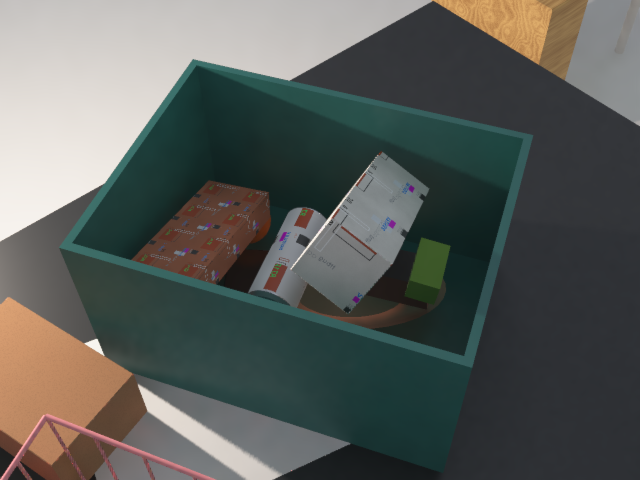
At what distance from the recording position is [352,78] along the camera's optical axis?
1.254 m

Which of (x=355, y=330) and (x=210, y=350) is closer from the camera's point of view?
(x=355, y=330)

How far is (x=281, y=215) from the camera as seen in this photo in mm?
1071

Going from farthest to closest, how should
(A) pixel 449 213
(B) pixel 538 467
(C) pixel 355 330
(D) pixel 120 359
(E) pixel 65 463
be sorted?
(A) pixel 449 213
(D) pixel 120 359
(B) pixel 538 467
(E) pixel 65 463
(C) pixel 355 330

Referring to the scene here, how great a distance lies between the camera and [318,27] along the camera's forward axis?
2.486 metres

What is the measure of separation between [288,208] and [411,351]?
0.428 metres

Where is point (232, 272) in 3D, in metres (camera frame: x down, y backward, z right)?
(0.041, -1.001, -0.110)

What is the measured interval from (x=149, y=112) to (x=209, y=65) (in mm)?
1368

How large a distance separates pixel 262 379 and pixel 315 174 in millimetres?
295

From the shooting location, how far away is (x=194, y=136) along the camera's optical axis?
3.210 ft

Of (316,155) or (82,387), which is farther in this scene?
(316,155)

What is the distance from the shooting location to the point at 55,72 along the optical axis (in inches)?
92.83

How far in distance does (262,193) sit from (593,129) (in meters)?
0.530

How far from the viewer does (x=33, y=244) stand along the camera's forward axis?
3.435 feet

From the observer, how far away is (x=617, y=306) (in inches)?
38.49

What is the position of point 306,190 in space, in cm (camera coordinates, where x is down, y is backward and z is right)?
(-6.4, -103.3, -1.7)

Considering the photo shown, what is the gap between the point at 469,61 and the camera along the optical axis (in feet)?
4.193
